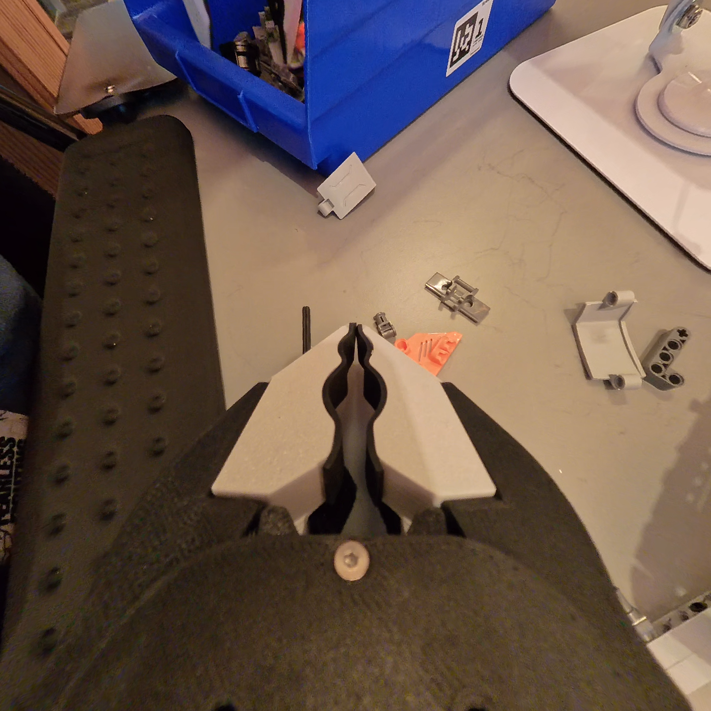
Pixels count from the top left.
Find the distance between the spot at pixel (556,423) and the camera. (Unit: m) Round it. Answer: 0.15
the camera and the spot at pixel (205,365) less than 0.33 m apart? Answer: Yes
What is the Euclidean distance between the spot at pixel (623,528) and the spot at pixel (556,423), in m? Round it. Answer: 0.05
